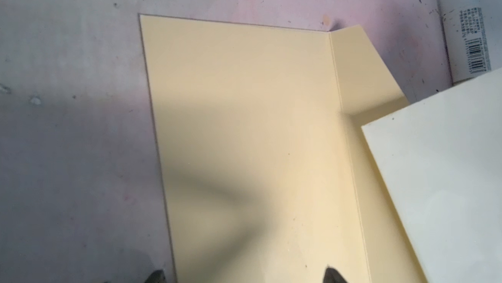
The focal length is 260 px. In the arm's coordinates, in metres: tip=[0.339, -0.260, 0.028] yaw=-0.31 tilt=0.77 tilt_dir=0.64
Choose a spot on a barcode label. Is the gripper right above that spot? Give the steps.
Barcode label: at (475, 46)
Going straight down, the gripper lands at: (217, 265)
Offset right in the picture ≈ 0.215 m
Offset up in the picture ≈ 0.130 m
Picture right, in the arm's axes = (cos(yaw), sin(yaw)) = (cos(-0.31), sin(-0.31)) = (0.952, -0.305)
Picture up, in the arm's axes = (-sin(yaw), cos(yaw)) = (0.305, 0.952)
Move = offset right * picture right + offset up * picture up = 0.215 * (0.952, -0.305) + 0.130 * (0.305, 0.952) = (0.244, 0.058) m
New position = tip + move = (0.339, -0.260) + (0.244, 0.058) = (0.583, -0.202) m
Length of the move = sqrt(0.244^2 + 0.058^2) = 0.251 m
Lined up (within 0.02 m)? 0.251 >= 0.02, so no
